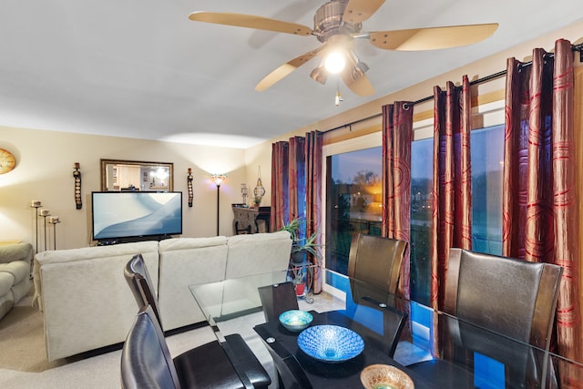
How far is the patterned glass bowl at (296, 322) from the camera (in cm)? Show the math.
Endpoints: (278, 319), (313, 319)
True span ≈ 19.9 cm
Span in pixels = 313 - 278 = 35 px
Focal length ≈ 270 px
Distance = focal length · true span / span in pixels = 270 · 19.9 / 35 = 153.5 cm
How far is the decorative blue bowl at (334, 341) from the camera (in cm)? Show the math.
Endpoints: (296, 343), (364, 343)
True span ≈ 32.2 cm
Span in pixels = 364 - 296 = 68 px
Distance = focal length · true span / span in pixels = 270 · 32.2 / 68 = 127.9 cm
